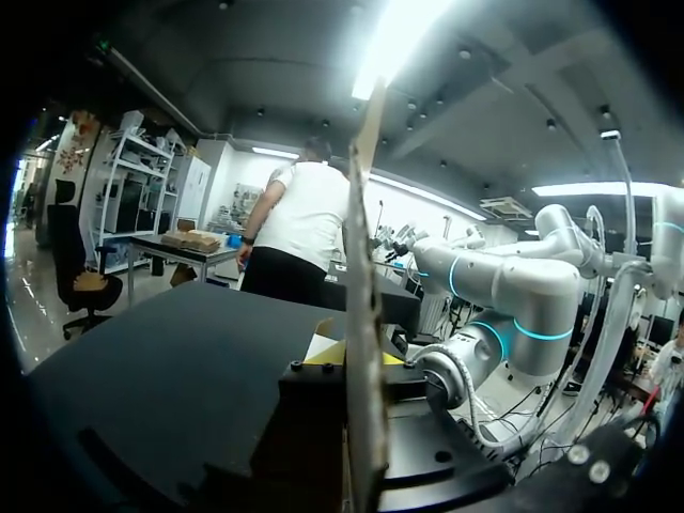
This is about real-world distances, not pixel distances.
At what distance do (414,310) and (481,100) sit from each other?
2496 mm

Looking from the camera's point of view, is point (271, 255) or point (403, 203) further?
point (403, 203)

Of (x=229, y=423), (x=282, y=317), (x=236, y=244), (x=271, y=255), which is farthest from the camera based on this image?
(x=236, y=244)

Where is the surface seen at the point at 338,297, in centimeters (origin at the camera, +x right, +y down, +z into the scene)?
(-7.6, 18.2, 121.8)

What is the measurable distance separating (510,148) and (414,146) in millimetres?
1827

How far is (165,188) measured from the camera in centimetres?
233.0

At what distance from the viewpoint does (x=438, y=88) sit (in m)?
2.207

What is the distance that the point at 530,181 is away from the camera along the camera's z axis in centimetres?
357.0

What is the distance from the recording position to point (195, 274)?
1760 mm

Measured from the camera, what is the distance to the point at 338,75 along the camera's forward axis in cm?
237.4

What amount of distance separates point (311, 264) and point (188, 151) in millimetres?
3442

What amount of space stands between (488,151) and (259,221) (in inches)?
166.34

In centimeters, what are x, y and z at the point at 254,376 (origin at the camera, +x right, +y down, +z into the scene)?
(-16.6, 19.2, 32.4)

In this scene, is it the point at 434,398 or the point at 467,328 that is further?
the point at 467,328

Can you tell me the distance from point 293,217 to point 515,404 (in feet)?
7.456

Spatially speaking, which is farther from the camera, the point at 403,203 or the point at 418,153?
the point at 403,203

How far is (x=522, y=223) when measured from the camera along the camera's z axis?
4657 mm

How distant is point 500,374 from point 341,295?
209.3cm

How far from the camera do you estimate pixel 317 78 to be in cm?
248.4

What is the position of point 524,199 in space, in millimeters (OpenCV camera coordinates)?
(4263, -1611, 4211)

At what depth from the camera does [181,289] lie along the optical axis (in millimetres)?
564

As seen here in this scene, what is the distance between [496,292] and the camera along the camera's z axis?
296 mm

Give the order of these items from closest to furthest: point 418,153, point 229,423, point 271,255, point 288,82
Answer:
point 229,423, point 271,255, point 288,82, point 418,153
